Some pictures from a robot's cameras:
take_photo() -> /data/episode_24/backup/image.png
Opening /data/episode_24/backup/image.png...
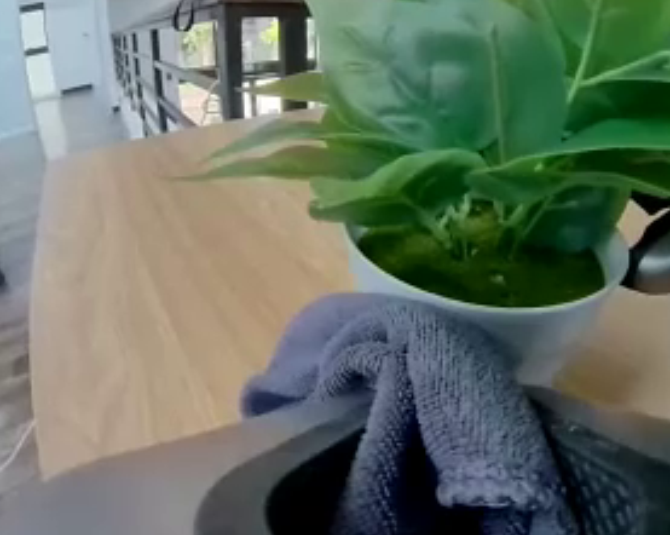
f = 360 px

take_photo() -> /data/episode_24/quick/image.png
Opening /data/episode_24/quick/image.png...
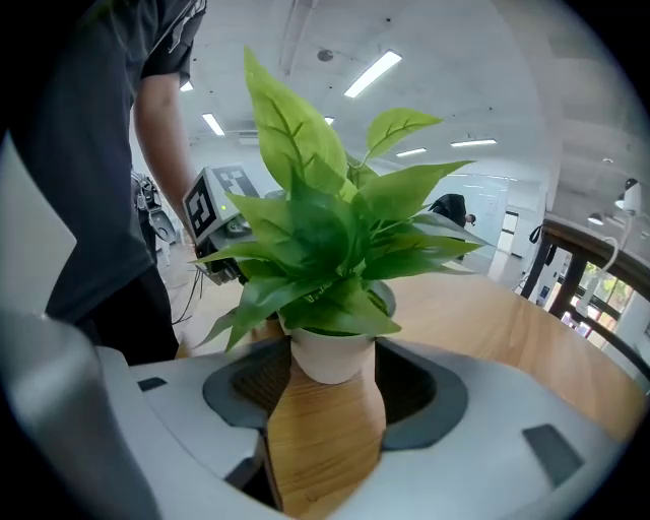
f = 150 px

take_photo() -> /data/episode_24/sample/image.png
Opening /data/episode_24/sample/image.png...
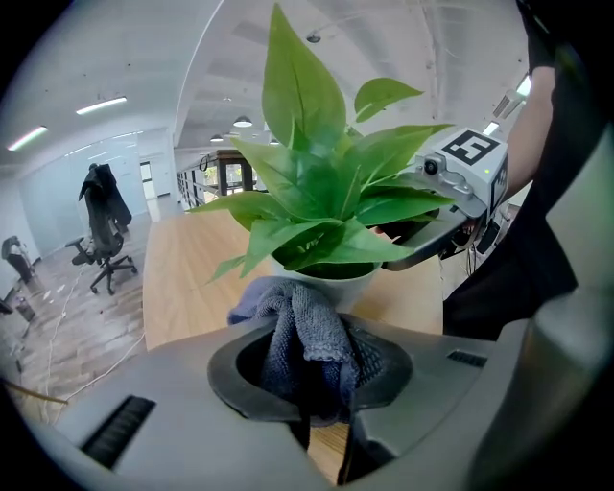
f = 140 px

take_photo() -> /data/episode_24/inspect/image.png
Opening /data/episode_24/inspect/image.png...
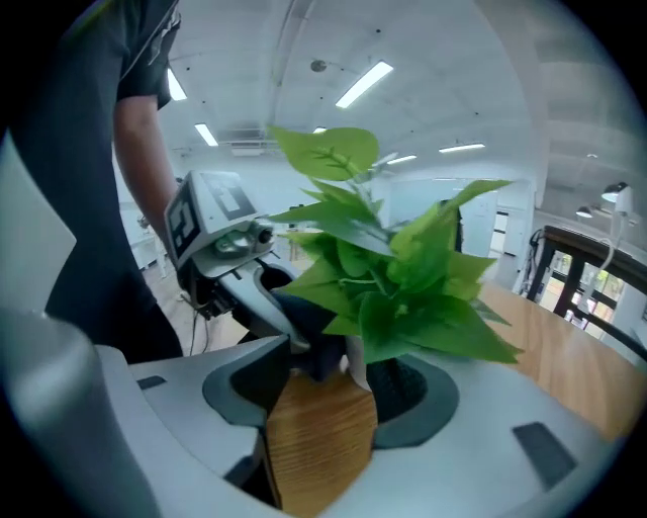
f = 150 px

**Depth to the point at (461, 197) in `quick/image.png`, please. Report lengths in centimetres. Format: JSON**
{"estimate_cm": 126.9}

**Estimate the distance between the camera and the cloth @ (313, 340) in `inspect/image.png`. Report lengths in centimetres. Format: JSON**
{"estimate_cm": 12.9}

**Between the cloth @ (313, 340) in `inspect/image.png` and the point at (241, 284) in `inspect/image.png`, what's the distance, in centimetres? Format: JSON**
{"estimate_cm": 8.5}

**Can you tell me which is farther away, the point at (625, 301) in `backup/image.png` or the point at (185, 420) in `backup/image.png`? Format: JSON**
{"estimate": "point at (625, 301) in `backup/image.png`"}

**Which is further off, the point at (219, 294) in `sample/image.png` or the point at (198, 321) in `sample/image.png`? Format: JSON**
{"estimate": "point at (219, 294) in `sample/image.png`"}

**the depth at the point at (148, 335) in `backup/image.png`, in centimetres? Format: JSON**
{"estimate_cm": 25.0}

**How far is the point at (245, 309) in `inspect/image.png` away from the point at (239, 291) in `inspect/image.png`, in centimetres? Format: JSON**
{"estimate_cm": 1.7}

